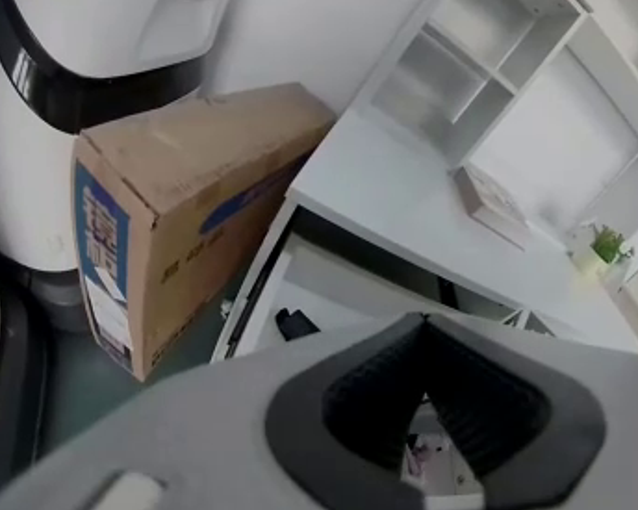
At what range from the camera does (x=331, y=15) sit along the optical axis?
61.7 cm

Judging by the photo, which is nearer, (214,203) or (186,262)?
(214,203)

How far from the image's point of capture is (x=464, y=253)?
38.7 centimetres

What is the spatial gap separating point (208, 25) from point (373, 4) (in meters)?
0.432

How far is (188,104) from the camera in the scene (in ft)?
1.419

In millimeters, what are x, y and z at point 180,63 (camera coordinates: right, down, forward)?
(-355, -407, 573)

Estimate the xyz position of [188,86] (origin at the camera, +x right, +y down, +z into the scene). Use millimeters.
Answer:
(-358, -392, 645)

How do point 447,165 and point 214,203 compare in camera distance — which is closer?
point 214,203

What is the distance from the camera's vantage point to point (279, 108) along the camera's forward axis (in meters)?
0.583

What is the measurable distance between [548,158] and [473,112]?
0.390 m

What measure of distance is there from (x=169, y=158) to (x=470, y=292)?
1.826 feet

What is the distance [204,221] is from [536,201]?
105.8 cm

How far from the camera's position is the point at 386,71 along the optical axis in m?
0.494

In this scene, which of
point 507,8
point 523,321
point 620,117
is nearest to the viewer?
point 523,321

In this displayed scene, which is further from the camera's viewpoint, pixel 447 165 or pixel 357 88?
pixel 357 88

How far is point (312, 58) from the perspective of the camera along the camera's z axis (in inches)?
27.96

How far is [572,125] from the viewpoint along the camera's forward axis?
0.599 m

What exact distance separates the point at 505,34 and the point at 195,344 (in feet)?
4.277

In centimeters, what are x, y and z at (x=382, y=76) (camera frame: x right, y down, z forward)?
(11.5, -37.5, 50.7)

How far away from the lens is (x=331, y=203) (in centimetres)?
31.7

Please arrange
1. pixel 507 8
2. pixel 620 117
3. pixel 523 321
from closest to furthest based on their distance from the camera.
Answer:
pixel 523 321, pixel 507 8, pixel 620 117

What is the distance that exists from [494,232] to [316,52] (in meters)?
0.699

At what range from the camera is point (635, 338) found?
51.2cm
